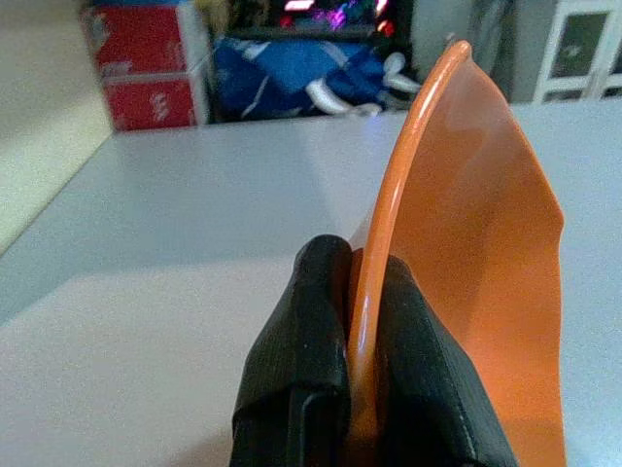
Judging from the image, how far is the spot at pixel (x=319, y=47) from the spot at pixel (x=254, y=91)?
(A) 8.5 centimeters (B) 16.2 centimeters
B
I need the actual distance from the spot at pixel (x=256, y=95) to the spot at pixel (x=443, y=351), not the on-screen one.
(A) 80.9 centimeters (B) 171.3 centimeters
A
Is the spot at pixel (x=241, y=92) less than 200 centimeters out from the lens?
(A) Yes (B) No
A
